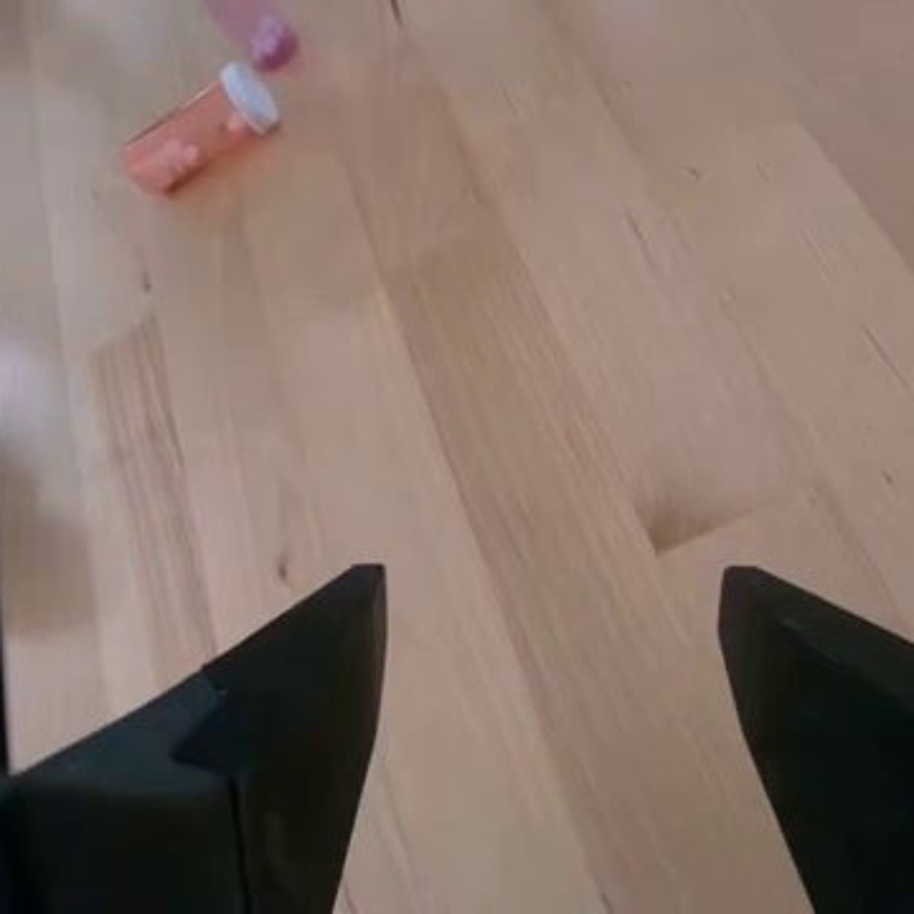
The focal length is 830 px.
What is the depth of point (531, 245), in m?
0.27
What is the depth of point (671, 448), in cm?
23.0
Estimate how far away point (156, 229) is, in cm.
34.4
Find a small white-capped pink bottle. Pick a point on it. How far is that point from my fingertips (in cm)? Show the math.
Where the fingertips would meet: at (568, 595), depth ≈ 10.9 cm
Small white-capped pink bottle: at (229, 112), depth ≈ 33.1 cm
Ahead = object depth - fingertip depth = 33.1 - 10.9 = 22.2 cm
Right of the fingertips ≈ -11.5 cm
Down from the fingertips ≈ -15.7 cm
Distance = sqrt(ahead^2 + right^2 + down^2) = sqrt(22.2^2 + (-11.5)^2 + (-15.7)^2) = 29.5 cm
